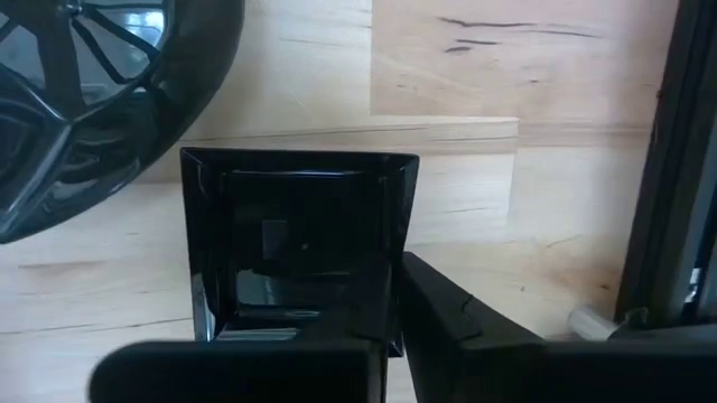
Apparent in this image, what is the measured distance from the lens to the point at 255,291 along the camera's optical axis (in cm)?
11.6

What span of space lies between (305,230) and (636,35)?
13.2cm

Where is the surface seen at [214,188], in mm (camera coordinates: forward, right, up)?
(106, -42, 4)

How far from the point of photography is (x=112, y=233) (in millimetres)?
112

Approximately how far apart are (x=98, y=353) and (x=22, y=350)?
21mm

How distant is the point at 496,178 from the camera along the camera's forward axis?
129mm

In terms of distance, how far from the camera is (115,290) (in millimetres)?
116

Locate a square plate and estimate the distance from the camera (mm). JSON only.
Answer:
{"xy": [297, 240], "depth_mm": 115}

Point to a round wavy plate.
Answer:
(67,112)

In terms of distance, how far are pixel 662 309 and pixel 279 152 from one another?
152 mm

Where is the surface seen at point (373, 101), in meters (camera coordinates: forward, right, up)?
(0.115, 0.005, 0.033)

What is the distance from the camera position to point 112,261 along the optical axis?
0.372 ft

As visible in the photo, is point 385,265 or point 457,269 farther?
point 457,269

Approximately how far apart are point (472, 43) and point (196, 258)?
109mm

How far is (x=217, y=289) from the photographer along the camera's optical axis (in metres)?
0.112

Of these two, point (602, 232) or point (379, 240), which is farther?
point (602, 232)

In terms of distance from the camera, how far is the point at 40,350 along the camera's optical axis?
0.116 metres

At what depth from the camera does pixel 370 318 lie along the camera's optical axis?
65 mm

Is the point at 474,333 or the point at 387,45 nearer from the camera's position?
the point at 474,333
